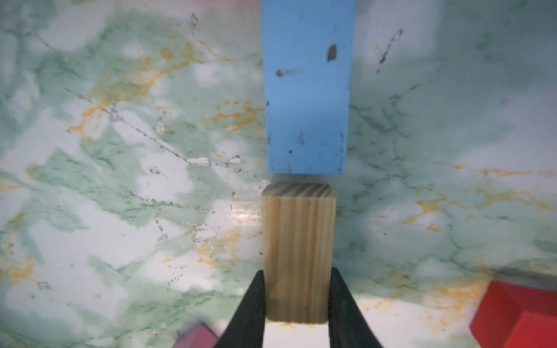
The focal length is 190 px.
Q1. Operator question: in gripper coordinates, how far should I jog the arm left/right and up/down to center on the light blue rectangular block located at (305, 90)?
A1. right 5 mm, up 81 mm

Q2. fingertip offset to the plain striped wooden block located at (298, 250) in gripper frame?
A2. right 3 mm, up 26 mm, back 6 mm

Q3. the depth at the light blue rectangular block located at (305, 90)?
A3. approx. 64 mm

